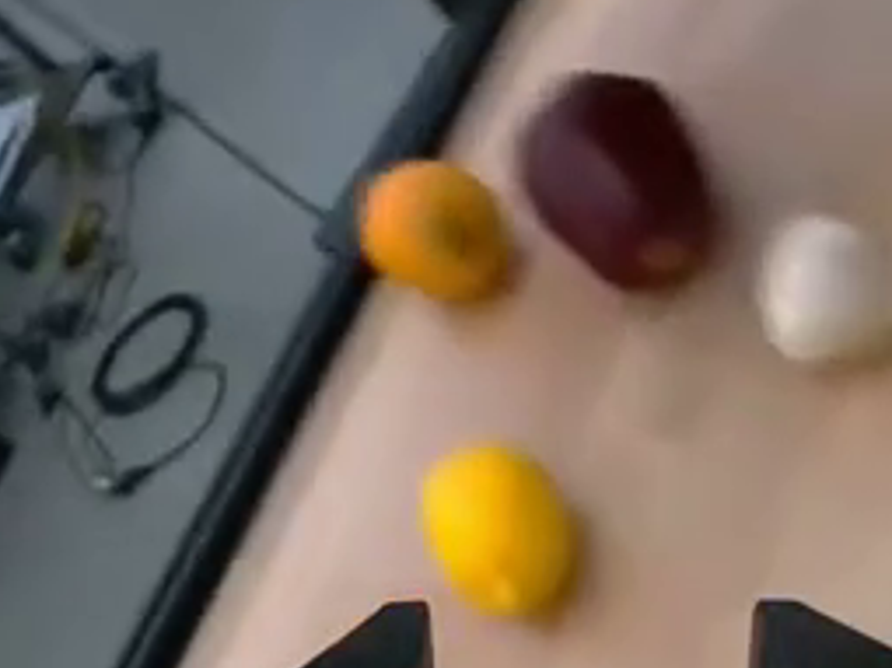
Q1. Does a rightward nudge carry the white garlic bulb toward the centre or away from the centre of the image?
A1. away from the centre

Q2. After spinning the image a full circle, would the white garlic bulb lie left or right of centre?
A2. right

